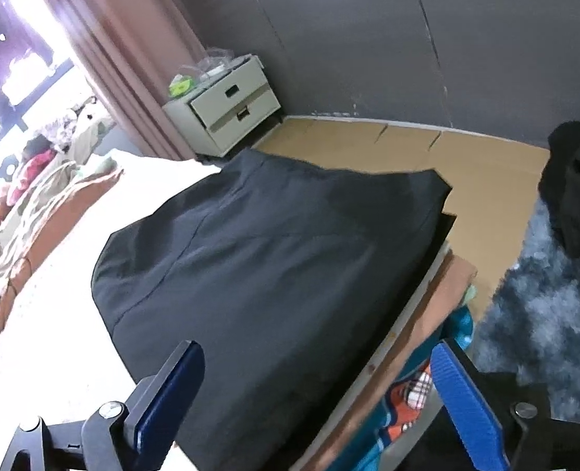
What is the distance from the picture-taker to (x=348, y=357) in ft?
0.608

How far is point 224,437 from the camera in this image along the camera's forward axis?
16.7 centimetres

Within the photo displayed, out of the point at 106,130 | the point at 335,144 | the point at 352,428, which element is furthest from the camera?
the point at 106,130

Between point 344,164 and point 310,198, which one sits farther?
point 344,164

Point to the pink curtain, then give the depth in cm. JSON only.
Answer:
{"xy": [114, 29], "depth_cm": 120.1}

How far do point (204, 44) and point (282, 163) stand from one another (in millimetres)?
1659

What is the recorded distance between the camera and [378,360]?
21.9 centimetres

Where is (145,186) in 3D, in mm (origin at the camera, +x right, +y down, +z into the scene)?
(-338, -117, 690)

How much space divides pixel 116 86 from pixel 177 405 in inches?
67.50

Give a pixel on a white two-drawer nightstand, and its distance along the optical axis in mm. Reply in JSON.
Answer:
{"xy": [229, 107], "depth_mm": 1375}

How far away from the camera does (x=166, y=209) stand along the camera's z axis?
1.287 ft

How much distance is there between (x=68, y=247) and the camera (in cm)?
71.6

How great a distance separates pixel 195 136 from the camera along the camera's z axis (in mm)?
1486

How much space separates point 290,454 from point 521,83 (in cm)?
100.8

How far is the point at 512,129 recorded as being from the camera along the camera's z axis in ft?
2.638

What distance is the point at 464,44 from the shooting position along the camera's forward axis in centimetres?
71.3

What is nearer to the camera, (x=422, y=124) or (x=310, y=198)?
(x=310, y=198)

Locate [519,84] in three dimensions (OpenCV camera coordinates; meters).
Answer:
(0.643, -0.453, 0.672)

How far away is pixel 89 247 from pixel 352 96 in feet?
3.596

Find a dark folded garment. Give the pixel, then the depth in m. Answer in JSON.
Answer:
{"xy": [260, 284], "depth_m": 0.236}
